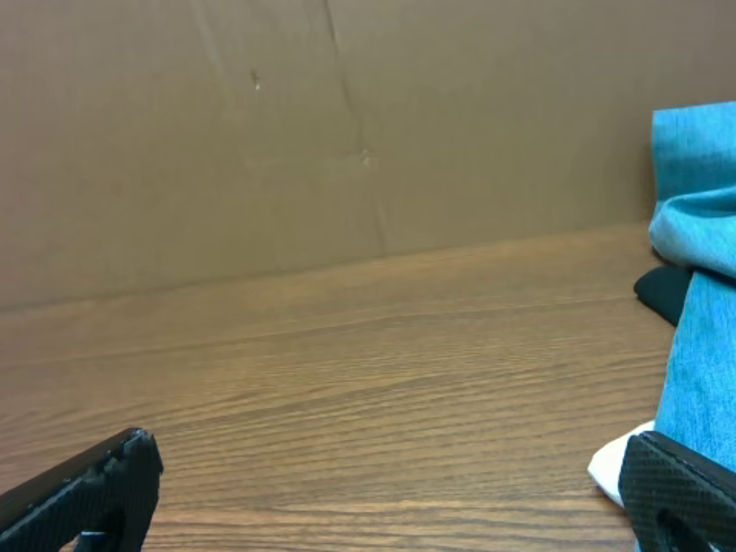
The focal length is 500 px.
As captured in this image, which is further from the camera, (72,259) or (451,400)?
(72,259)

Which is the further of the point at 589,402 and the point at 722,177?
the point at 722,177

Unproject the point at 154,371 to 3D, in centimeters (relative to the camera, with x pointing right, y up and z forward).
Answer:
(-21.8, -9.8, 51.7)

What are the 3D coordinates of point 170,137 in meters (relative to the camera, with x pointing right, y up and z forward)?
(-0.239, 0.169, 0.612)

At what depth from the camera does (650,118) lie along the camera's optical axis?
521 mm

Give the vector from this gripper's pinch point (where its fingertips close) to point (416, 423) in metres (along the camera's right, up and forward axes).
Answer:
(0.032, -0.074, 0.268)

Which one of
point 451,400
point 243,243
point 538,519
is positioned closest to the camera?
point 538,519

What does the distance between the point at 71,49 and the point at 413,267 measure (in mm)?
469

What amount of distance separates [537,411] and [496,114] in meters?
0.339

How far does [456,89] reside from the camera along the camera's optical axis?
0.538 meters

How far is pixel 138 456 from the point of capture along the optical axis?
9.0cm

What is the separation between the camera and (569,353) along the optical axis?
0.393m

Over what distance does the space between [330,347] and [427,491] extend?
0.658ft

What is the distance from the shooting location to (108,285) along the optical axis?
0.734m

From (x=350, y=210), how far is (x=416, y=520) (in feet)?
1.321

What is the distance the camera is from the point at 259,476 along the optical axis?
0.353 m

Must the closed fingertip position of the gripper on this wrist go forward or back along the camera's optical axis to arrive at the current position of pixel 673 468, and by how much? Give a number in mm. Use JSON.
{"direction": "back", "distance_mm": 18}

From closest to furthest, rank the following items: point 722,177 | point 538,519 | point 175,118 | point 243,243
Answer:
point 538,519, point 722,177, point 175,118, point 243,243

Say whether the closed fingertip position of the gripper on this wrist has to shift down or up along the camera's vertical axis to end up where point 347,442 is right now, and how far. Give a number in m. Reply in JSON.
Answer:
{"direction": "down", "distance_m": 0.087}

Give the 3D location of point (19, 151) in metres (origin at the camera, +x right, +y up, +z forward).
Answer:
(-0.448, 0.161, 0.653)

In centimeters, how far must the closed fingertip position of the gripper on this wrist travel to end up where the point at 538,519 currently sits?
22.4

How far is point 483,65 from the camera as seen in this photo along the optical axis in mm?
523

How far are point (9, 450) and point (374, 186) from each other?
444 millimetres

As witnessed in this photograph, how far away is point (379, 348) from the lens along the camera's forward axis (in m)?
0.463

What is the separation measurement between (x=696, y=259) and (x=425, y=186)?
11.55 inches

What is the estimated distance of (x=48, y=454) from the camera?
43.2 centimetres

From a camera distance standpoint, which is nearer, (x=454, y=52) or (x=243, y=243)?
(x=454, y=52)
